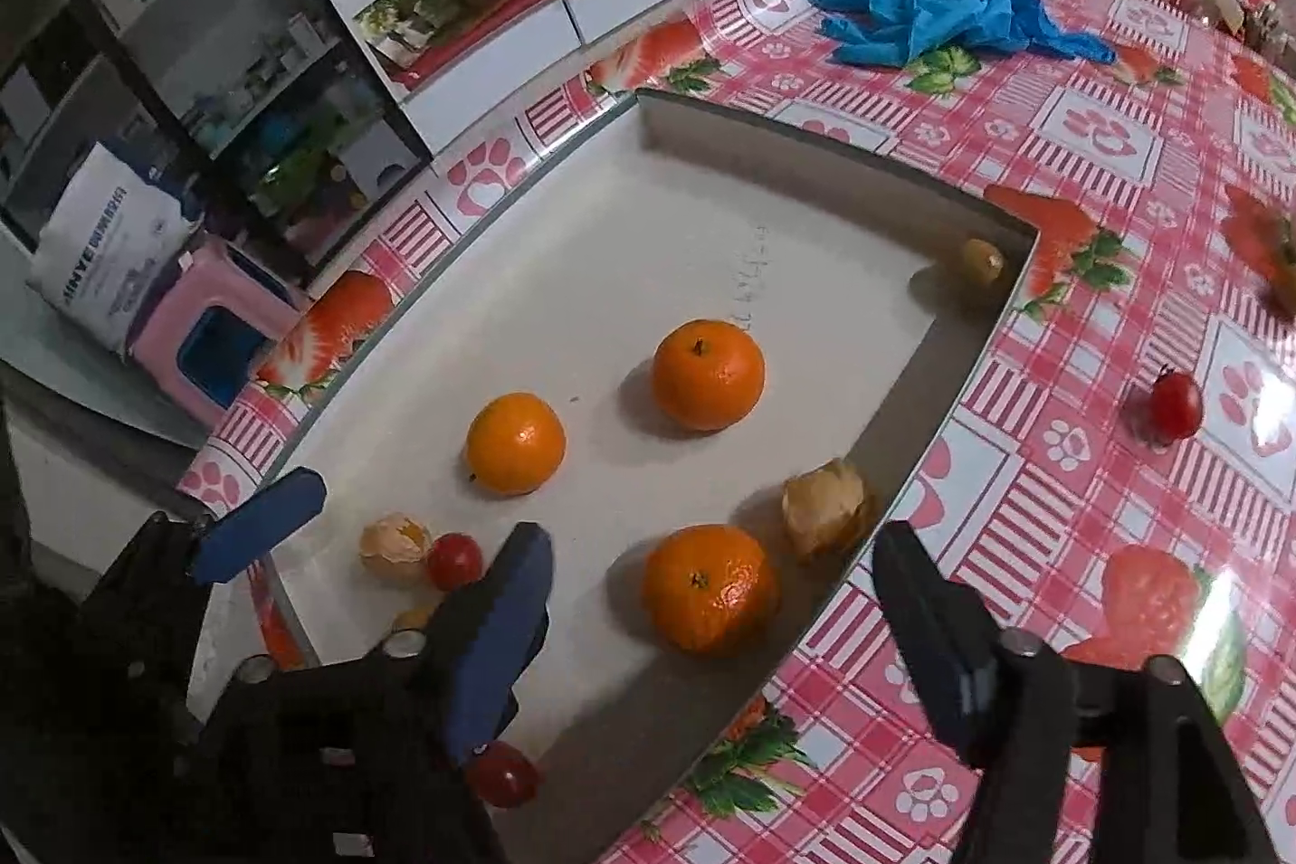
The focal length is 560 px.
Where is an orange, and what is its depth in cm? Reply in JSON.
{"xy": [709, 588], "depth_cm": 14.0}
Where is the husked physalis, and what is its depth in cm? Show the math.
Pixel: (826, 507)
Endpoints: (783, 527), (866, 490)
Size in pixels = sqrt((866 - 783)**2 + (527 - 490)**2) = 91 px
Actual size ~ 2.7 cm
Distance = focal length * actual size / size in pixels = 560 * 2.7 / 91 = 16.6 cm
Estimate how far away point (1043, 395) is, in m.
0.177
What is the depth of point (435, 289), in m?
0.229
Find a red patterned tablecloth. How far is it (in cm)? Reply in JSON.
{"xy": [1132, 152], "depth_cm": 22.3}
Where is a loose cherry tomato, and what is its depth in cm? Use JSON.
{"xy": [1175, 407], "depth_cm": 14.8}
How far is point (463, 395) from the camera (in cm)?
22.9
